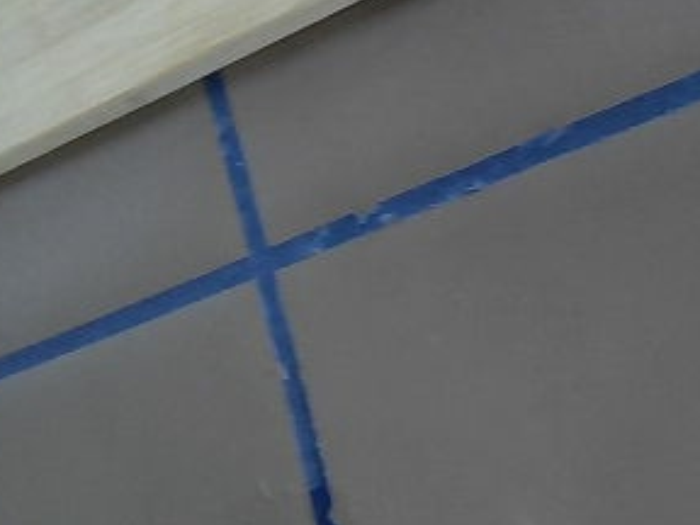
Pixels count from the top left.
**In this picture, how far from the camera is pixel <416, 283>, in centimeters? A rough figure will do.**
Depth: 42 cm.

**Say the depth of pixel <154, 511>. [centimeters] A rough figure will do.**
I'd estimate 48 cm.

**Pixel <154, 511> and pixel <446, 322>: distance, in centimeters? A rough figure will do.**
Close to 16 cm.

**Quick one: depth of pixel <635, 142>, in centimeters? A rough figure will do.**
38 cm or so.

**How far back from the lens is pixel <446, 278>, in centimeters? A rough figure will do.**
42 cm, roughly.

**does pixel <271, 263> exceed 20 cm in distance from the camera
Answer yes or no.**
Yes

